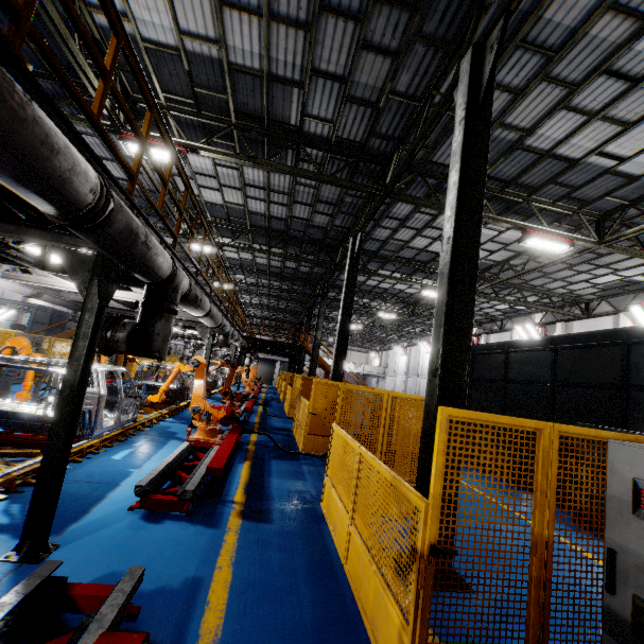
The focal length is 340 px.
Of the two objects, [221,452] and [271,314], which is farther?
[271,314]

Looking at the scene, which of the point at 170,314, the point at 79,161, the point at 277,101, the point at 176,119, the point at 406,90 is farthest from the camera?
the point at 176,119

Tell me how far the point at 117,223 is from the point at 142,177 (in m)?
13.3

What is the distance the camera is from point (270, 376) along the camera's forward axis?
53.1m

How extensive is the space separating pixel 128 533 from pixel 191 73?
385 inches

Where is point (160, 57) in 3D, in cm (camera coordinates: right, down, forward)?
(-383, -628, 823)

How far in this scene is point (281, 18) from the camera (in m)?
6.84

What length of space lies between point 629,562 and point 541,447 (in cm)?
85

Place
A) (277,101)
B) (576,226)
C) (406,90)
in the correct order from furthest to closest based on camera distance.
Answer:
1. (576,226)
2. (277,101)
3. (406,90)

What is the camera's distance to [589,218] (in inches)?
453

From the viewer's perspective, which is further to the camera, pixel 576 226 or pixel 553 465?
pixel 576 226

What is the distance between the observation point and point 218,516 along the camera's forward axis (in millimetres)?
5214

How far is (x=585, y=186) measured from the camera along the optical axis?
10115mm

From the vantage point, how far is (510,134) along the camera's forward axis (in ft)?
28.7

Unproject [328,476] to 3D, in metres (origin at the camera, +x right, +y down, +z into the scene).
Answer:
(0.13, 2.92, 6.35)

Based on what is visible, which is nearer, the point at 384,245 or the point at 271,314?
the point at 384,245

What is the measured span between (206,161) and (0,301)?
24951mm

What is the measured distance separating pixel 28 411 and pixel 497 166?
489 inches

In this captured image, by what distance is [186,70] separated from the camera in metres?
8.38

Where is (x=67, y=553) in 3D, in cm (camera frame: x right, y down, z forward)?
(-282, 257, 377)

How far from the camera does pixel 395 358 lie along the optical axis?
49546mm

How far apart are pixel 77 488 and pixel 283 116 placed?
9.65m

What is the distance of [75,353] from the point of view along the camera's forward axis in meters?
3.92
